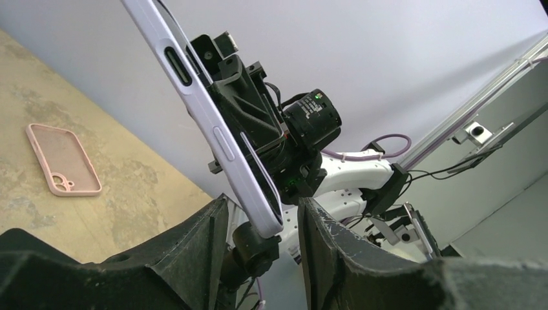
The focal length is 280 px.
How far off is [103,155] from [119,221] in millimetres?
159

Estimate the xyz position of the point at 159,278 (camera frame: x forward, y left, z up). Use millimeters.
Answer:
(63, 27, -27)

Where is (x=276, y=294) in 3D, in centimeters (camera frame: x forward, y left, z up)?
(64.8, 0.4, -32.0)

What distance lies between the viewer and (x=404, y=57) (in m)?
0.687

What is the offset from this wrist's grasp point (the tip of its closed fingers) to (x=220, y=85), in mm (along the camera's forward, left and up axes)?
(32, 30, 72)

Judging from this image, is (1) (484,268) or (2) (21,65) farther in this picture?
(2) (21,65)

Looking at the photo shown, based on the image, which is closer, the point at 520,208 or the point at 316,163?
the point at 316,163

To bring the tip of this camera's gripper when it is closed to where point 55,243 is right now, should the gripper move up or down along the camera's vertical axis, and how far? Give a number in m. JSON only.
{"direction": "down", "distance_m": 0.087}

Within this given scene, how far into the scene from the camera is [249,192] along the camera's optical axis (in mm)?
137

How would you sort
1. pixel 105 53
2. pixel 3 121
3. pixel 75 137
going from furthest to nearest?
pixel 105 53 > pixel 75 137 > pixel 3 121

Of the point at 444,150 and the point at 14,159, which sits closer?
the point at 14,159

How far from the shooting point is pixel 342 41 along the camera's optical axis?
66.7cm

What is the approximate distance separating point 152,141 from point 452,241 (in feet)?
10.292

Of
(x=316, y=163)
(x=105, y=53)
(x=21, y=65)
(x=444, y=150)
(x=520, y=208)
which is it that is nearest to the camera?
(x=316, y=163)

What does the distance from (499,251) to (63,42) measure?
3.361 meters

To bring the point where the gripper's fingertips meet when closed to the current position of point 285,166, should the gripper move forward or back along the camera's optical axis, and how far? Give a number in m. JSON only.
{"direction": "forward", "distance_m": 0.199}

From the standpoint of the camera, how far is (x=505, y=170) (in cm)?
255.0

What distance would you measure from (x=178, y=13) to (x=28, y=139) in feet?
1.300

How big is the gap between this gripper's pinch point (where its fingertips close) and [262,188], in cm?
1.0

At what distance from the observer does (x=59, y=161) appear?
0.455 meters

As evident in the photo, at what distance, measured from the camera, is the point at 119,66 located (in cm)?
66.6

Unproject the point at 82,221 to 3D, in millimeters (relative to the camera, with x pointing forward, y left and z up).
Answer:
(412, 293, -95)

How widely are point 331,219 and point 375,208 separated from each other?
470 mm

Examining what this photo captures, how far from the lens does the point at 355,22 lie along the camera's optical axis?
2.143ft

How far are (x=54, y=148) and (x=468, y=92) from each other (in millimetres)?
933

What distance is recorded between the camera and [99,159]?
532 millimetres

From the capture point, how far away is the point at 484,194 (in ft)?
8.656
